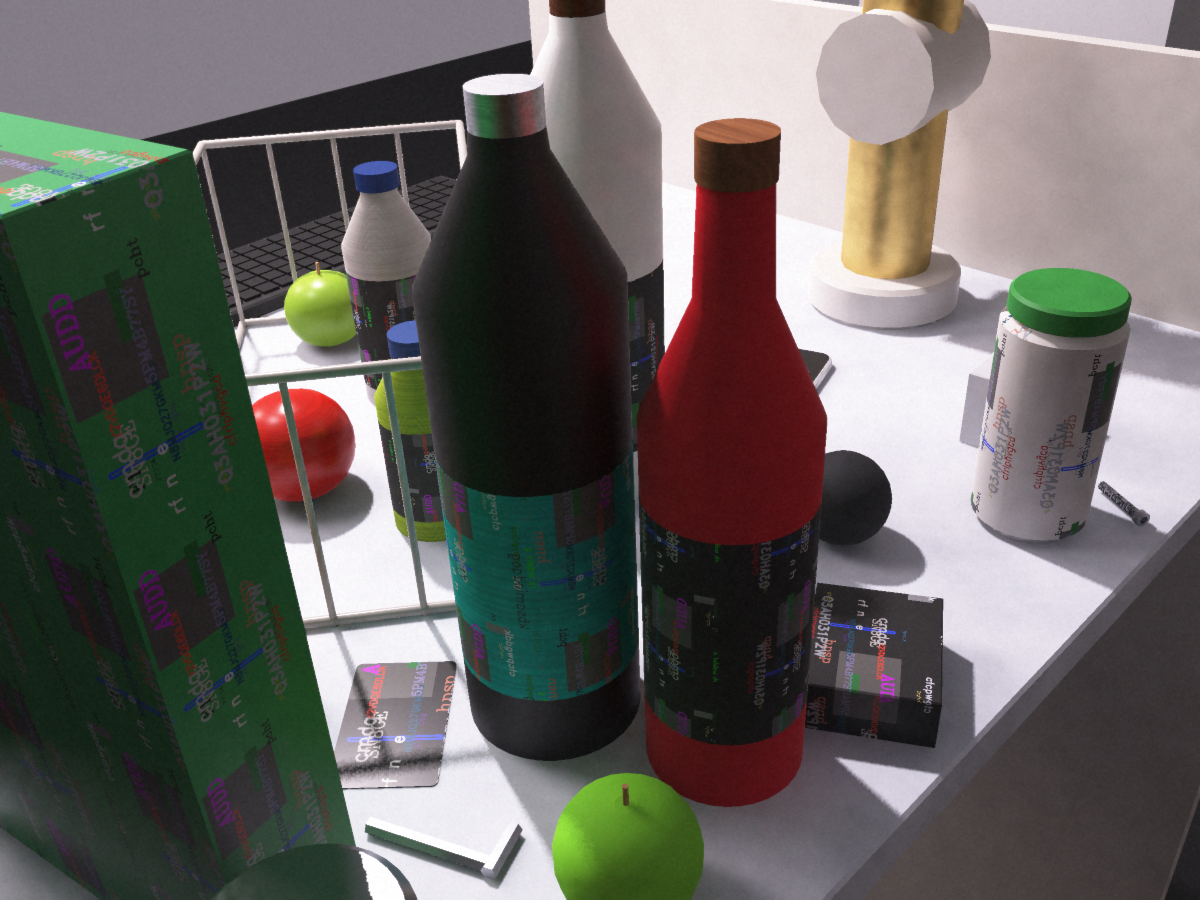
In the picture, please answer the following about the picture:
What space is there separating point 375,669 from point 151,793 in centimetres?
21.7

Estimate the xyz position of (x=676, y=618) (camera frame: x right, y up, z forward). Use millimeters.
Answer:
(32, -70, 474)

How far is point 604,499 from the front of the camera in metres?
0.48

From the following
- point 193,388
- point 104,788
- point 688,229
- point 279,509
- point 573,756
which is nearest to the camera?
point 193,388

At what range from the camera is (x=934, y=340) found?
35.71 inches

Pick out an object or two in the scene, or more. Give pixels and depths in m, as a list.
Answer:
- box (876, 664): 0.555 m
- ball (853, 498): 0.650 m

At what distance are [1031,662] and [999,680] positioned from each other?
2.4 centimetres

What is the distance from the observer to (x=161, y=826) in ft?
1.33

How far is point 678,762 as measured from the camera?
20.43 inches

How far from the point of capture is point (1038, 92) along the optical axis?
36.02 inches

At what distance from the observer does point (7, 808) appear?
1.663ft

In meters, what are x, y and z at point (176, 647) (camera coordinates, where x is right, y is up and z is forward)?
(-0.130, -0.061, 0.348)

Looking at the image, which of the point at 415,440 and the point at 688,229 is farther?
the point at 688,229

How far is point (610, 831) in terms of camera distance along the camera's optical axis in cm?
44.5

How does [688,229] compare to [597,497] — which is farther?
[688,229]

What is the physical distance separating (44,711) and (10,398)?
159 mm

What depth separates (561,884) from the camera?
0.46 m

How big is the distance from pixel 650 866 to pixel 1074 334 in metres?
0.36
